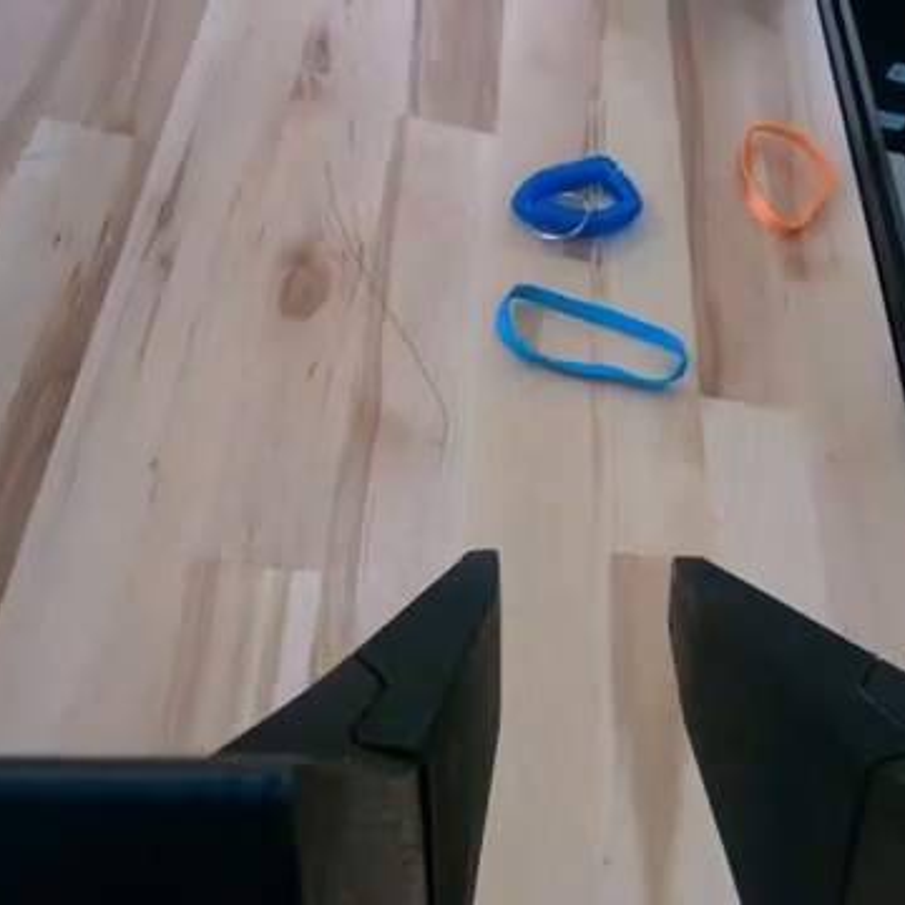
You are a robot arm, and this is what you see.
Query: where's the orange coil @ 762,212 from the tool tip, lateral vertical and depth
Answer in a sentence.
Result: The move is 106mm right, 35mm up and 293mm forward.
